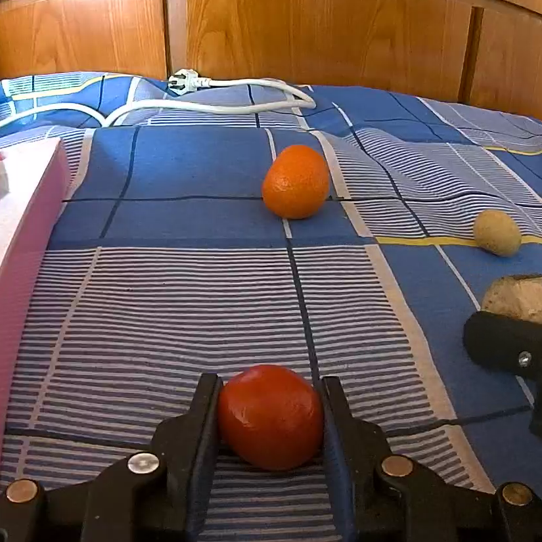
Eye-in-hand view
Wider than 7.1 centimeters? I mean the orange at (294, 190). nope
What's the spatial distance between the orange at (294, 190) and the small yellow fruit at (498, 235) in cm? ~11.1 centimeters
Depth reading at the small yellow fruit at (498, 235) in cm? ~18.7 centimeters
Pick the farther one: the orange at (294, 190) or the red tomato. the orange
